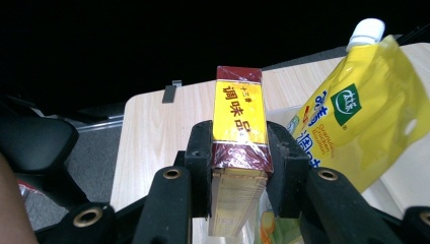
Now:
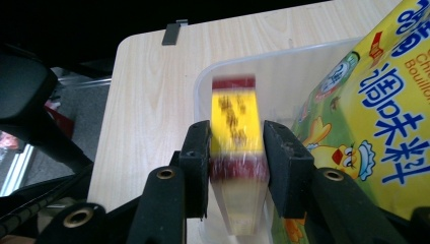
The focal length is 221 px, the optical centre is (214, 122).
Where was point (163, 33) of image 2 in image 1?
[163, 92]
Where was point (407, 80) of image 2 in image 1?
[313, 141]
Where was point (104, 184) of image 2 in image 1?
hidden
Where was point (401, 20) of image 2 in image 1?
[316, 101]
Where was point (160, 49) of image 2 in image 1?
[161, 106]
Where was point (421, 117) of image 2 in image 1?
[319, 161]
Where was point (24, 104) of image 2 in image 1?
[55, 157]
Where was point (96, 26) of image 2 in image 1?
[95, 79]
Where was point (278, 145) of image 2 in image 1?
on the gripper
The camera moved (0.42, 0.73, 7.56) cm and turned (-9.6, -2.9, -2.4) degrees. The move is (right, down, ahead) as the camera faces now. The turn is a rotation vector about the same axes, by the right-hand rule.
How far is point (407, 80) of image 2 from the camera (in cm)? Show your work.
Match in image 1: (313, 141)
Lens distortion: small
Corrected for the turn = (313, 141) rotated by (9.6, 2.9, 2.4) degrees = (326, 108)
Disparity in x = 326 - 407 = -81 px
Pixels from centre = 326 - 214 = 112 px
Depth = (focal length * move right - pixels from centre * move ahead) / disparity = (221 * 0.42 - 112 * 7.56) / (-81) = (92.82 - 846.72) / (-81) = -753.9 / (-81) = 9.3 cm
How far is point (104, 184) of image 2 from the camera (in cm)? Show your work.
Match in image 1: hidden, so can't triangulate
Depth by eye ≈ 23.9 cm
